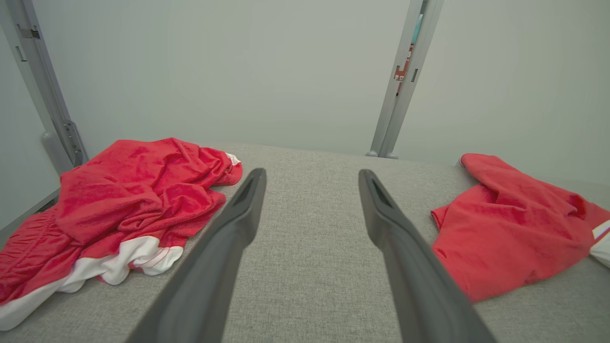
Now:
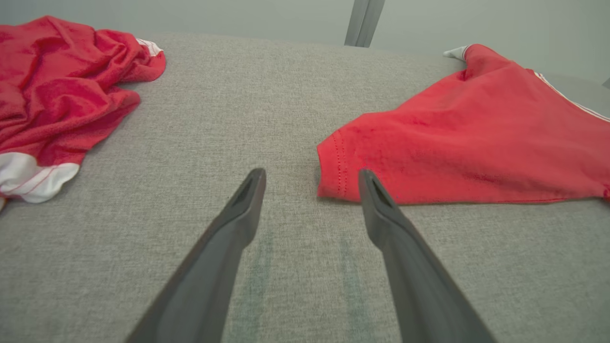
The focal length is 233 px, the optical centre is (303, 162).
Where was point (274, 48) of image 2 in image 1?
[319, 161]
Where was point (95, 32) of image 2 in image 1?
[199, 149]
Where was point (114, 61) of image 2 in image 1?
[213, 171]
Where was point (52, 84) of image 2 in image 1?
[174, 187]
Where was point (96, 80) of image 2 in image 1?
[201, 185]
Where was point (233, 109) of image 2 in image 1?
[292, 210]
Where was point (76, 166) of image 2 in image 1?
[181, 248]
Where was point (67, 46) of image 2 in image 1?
[186, 161]
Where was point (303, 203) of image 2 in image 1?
[349, 294]
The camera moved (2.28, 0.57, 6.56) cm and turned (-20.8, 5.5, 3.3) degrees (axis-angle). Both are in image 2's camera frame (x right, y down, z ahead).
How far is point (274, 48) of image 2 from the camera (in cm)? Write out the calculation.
Match in image 1: (319, 161)
Lens distortion: small
Corrected for the turn = (319, 161) rotated by (20.8, -5.5, -3.3) degrees = (294, 72)
Disparity in y = 72 - 48 = 24 px
Pixels from centre = 72 - 162 = -90 px
Depth = (focal length * move down - pixels from centre * move ahead) / disparity = (233 * 0.57 - (-90) * 6.56) / 24 = (132.81 - (-590.4)) / 24 = 723.21 / 24 = 30.1 cm
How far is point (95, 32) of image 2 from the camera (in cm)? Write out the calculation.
Match in image 1: (199, 149)
Lens distortion: too large to triangulate
Depth ≈ 21.2 cm
